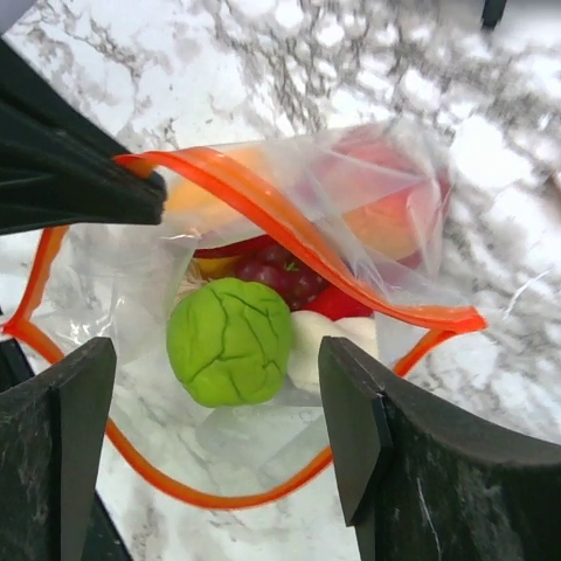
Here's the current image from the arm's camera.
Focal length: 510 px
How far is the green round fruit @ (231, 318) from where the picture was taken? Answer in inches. Somewhere near 9.6 in.
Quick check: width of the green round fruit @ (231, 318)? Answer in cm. Close to 6.3 cm.
